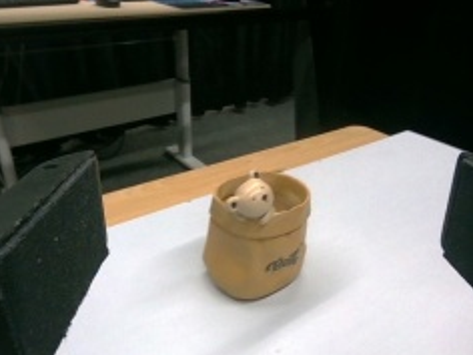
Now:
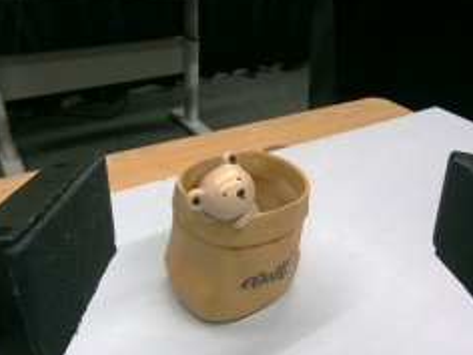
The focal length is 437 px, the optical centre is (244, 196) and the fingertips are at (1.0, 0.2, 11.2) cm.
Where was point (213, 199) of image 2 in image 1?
[245, 203]
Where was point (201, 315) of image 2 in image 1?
[235, 296]
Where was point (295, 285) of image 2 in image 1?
[304, 272]
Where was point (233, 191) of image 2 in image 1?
[259, 196]
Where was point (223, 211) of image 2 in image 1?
[252, 211]
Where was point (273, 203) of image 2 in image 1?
[284, 207]
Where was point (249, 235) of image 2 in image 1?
[270, 229]
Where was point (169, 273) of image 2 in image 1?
[207, 268]
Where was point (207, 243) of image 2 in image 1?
[239, 238]
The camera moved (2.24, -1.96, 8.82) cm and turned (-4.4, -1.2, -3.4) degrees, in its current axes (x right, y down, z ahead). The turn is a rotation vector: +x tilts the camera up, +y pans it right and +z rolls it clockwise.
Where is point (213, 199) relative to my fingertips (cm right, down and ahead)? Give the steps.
Same point in image 1: (245, 203)
Lens distortion: small
With the camera's turn undone = (245, 203) rotated by (4.4, 1.2, 3.4) degrees = (255, 170)
Shift in x = 255 - 213 = 42 px
Pixels from centre = 255 - 244 = 11 px
Depth = (focal length * move right - pixels from centre * move ahead) / shift = (437 * 2.24 - 11 * 8.82) / 42 = (978.88 - 97.02) / 42 = 881.86 / 42 = 21.0 cm
Right of the camera = (x - centre x) * depth / focal length = (213 - 244) * 21.0 / 437 = -1.5 cm
Down from the camera = (y - centre y) * depth / focal length = (199 - 196) * 21.0 / 437 = 0.1 cm
Offset = (right, down, depth) - fingertips = (-1.5, 0.1, 21.0) - (1.0, 0.2, 11.2) = (-2.5, -0.1, 9.8) cm
Between the fingers? no
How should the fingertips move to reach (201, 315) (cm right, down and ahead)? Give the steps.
Same point in image 1: (235, 296)
Lens distortion: small
With the camera's turn undone = (235, 296) rotated by (4.4, 1.2, 3.4) degrees = (239, 261)
Shift in y = 261 - 315 = -54 px
Pixels from centre = 261 - 196 = 65 px
Depth = (focal length * move down - pixels from centre * move ahead) / shift = (437 * (-1.96) - 65 * 8.82) / (-54) = (-856.52 - 573.3) / (-54) = -1429.82 / (-54) = 26.5 cm
Right of the camera = (x - centre x) * depth / focal length = (201 - 244) * 26.5 / 437 = -2.6 cm
Down from the camera = (y - centre y) * depth / focal length = (315 - 196) * 26.5 / 437 = 7.2 cm
Offset = (right, down, depth) - fingertips = (-2.6, 7.2, 26.5) - (1.0, 0.2, 11.2) = (-3.6, 7.0, 15.3) cm
Between the fingers? no
